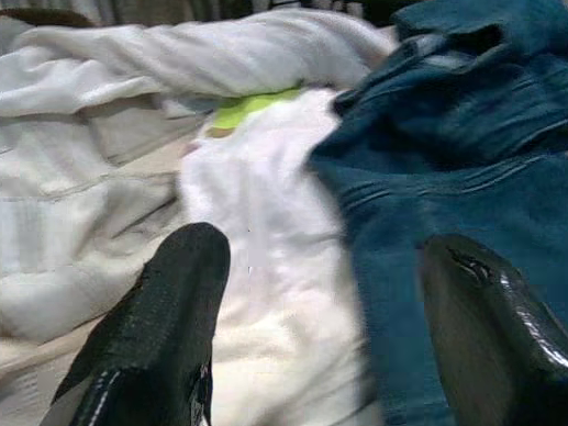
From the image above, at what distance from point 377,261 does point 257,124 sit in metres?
0.166

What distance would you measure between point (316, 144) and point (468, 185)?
9.1cm

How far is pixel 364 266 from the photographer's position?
20.8cm

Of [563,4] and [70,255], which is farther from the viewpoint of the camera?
[563,4]

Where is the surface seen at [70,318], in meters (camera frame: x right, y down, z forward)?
(-0.086, 0.043, 0.178)

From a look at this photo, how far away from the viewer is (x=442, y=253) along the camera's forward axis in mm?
87

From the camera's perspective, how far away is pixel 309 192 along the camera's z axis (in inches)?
9.92

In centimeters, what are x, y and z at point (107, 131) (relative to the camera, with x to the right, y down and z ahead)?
(-13.7, -6.3, 34.3)

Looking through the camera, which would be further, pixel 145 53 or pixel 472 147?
pixel 145 53

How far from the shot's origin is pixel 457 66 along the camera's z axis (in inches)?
10.48

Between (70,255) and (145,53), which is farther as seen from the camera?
(145,53)

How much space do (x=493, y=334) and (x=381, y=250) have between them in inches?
5.78

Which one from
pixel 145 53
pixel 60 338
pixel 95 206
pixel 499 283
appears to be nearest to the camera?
pixel 499 283

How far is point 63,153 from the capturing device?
12.68 inches

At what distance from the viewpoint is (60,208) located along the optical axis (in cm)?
23.7

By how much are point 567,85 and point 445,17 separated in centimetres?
9.6

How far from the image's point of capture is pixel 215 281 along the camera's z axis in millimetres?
93

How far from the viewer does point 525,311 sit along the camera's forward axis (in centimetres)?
6.7

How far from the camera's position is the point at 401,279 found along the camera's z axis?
19.9cm

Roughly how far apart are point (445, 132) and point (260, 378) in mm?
180

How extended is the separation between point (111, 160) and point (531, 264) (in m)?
0.284

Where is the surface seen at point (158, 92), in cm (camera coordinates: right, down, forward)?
(-10.5, -10.1, 37.1)

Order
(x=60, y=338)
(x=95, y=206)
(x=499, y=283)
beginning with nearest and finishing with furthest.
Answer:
(x=499, y=283) < (x=60, y=338) < (x=95, y=206)
